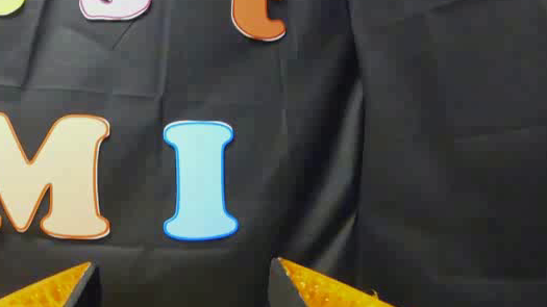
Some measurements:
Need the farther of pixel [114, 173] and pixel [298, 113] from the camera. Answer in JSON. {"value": "pixel [298, 113]"}
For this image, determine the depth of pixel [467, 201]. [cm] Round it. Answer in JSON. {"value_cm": 68}
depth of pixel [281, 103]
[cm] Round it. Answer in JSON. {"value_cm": 90}
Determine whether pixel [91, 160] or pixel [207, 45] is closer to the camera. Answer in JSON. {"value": "pixel [91, 160]"}
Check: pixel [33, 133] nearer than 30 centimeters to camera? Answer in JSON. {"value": false}
